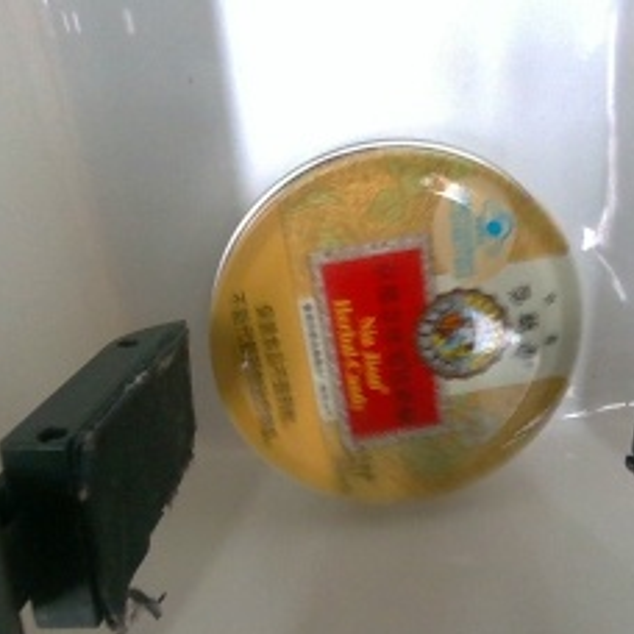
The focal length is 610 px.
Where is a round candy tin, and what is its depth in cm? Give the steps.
Pixel: (393, 332)
Opposite edges: (212, 321), (579, 321)
Span in pixels = 579 − 212 = 367 px
True span ≈ 6.9 cm
Distance from the camera = focal length × true span / span in pixels = 610 × 6.9 / 367 = 11.5 cm
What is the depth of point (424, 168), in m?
0.10
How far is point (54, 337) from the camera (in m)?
0.14
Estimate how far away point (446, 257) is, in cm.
10.9
